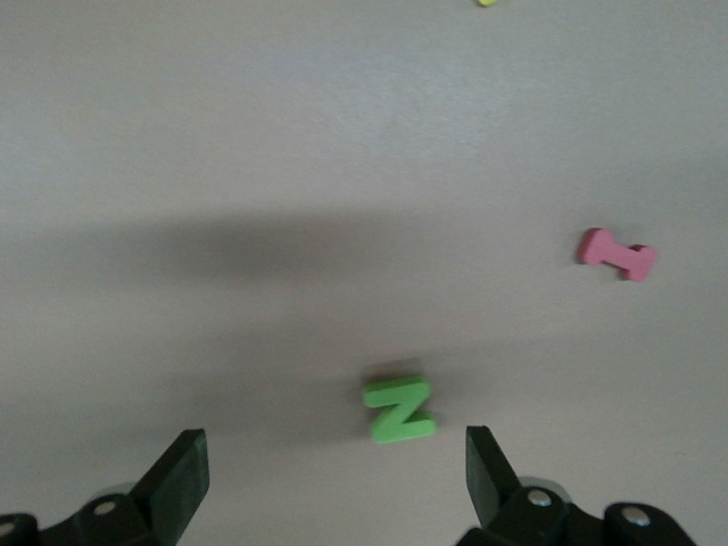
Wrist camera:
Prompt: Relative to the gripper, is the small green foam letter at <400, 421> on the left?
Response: No.

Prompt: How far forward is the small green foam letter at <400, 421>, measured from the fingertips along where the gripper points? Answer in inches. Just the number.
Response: 1.8

